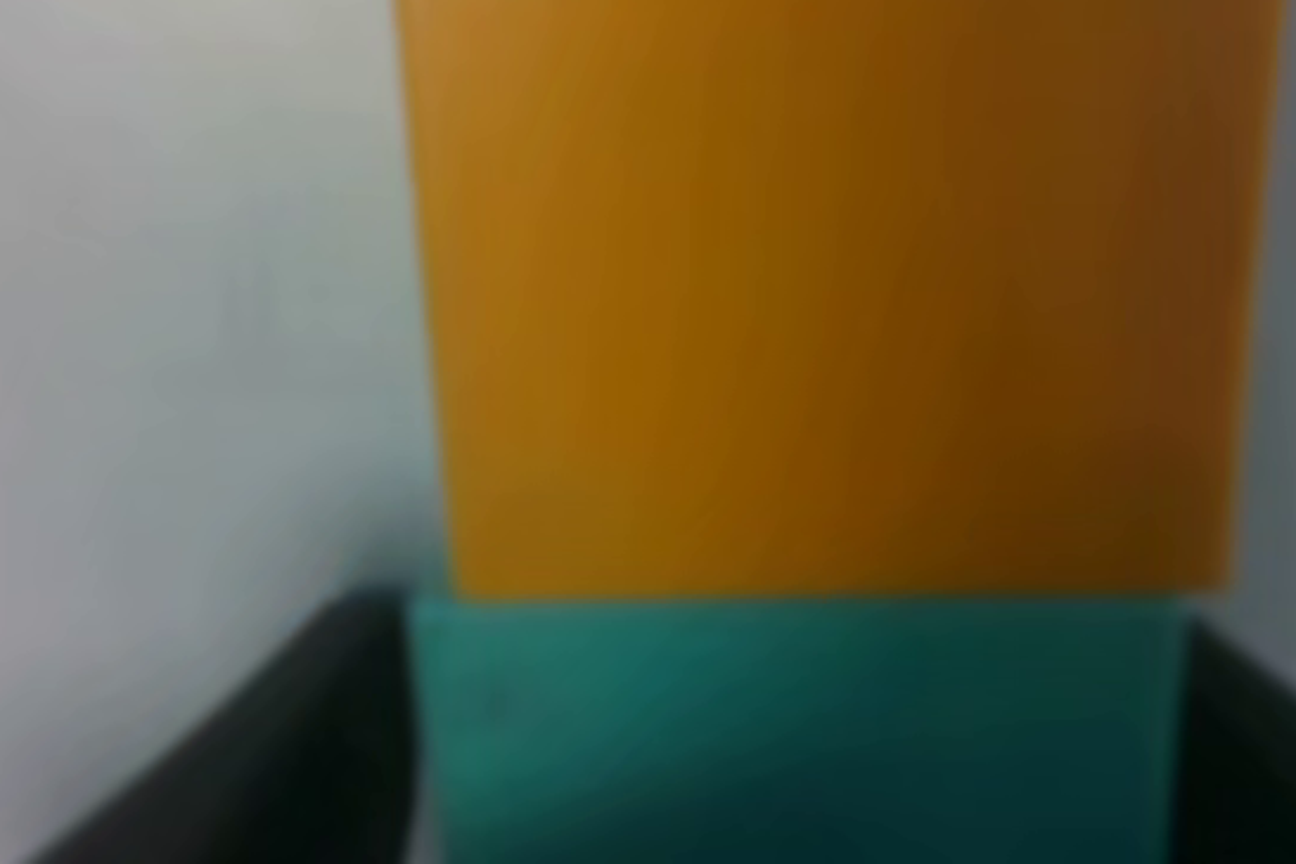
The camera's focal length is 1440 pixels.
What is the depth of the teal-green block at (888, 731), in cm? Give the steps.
Physical size ≈ 4.5 cm
Edge pixels: (425, 731), (1173, 731)
Size in the image = 1173 - 425 = 748 px
Distance = focal length × physical size / size in the image = 1440 × 4.5 / 748 = 8.7 cm
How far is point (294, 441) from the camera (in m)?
0.107
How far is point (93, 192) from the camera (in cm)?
10.0
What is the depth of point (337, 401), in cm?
10.6
